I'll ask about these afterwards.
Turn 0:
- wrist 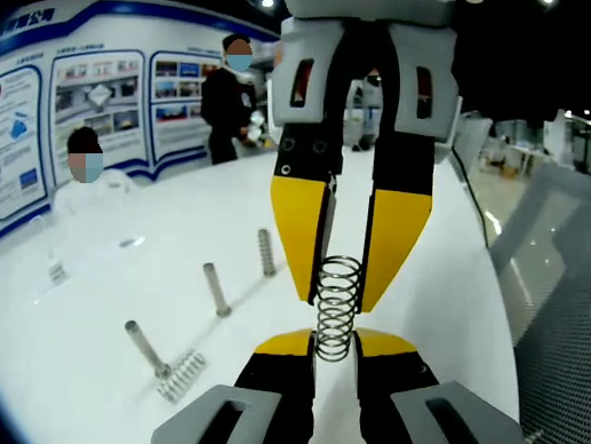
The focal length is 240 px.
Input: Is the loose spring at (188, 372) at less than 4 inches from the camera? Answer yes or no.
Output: No
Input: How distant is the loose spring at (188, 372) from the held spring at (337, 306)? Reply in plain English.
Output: Estimated: 6.3 inches.
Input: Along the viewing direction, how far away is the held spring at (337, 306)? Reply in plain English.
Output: Roughly 3.4 inches.
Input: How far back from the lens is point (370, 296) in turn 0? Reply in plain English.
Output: The camera is 3.2 inches from point (370, 296) in turn 0.
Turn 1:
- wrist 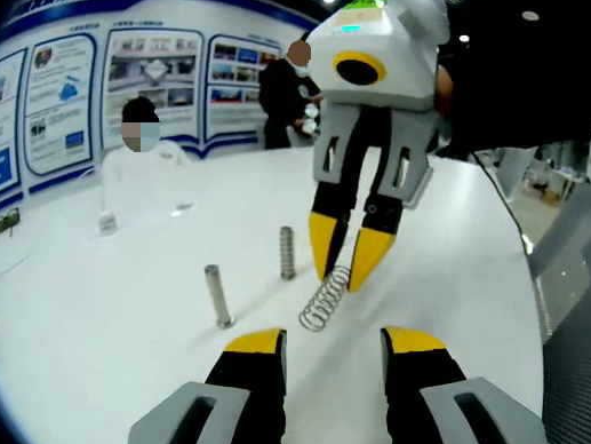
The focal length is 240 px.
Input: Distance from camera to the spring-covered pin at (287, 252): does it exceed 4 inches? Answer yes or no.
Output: Yes
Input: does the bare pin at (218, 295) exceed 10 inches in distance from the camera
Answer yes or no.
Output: No
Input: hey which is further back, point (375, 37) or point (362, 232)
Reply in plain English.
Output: That would be point (362, 232).
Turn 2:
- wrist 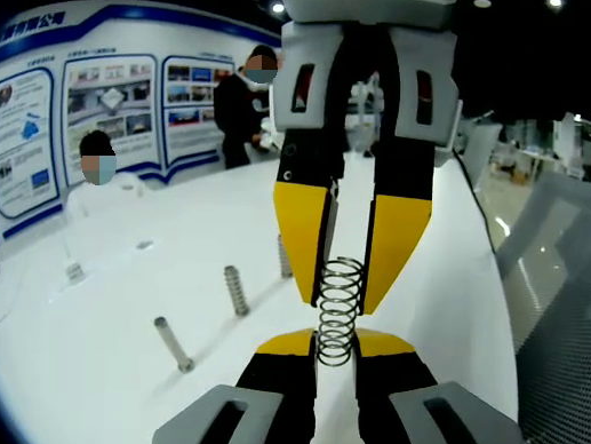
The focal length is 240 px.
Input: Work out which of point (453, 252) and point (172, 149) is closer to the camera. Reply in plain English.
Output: Point (453, 252) is closer.
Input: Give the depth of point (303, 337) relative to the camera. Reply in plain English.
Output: 3.7 inches, roughly.
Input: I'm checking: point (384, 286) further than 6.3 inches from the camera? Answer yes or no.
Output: No
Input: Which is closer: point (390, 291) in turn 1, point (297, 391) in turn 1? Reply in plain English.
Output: Point (297, 391) in turn 1, by the look of it.
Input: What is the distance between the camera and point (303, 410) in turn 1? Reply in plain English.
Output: About 4.8 inches from the camera.
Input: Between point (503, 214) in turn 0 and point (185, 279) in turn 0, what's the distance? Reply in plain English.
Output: Roughly 111.8 inches in a straight line.
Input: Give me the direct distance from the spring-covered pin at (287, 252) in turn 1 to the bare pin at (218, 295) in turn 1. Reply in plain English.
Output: That's roughly 3.5 inches.
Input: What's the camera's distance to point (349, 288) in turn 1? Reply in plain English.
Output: About 6.0 inches.
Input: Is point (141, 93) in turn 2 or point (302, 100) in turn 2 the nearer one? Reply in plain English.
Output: It's point (302, 100) in turn 2.
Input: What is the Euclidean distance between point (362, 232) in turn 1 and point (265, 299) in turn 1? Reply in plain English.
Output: roughly 5.0 inches
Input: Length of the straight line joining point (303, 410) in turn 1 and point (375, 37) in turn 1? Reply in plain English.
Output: roughly 8.3 inches
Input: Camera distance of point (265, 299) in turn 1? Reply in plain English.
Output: 8.9 inches.
